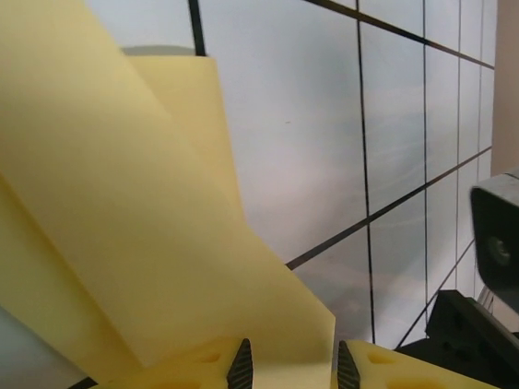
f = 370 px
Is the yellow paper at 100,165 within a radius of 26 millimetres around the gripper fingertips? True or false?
false
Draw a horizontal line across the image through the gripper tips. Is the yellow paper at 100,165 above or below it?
above
